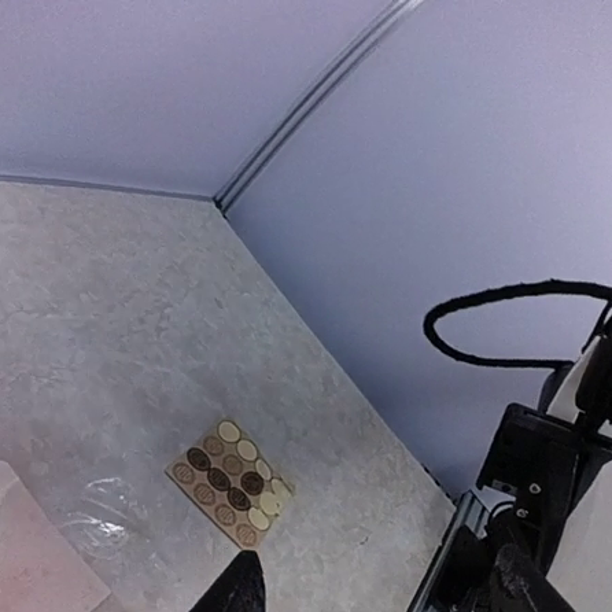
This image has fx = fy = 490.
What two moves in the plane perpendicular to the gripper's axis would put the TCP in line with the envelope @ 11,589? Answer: It's 24.5 centimeters left and 17.3 centimeters down.
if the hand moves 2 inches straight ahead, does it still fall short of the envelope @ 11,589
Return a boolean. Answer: True
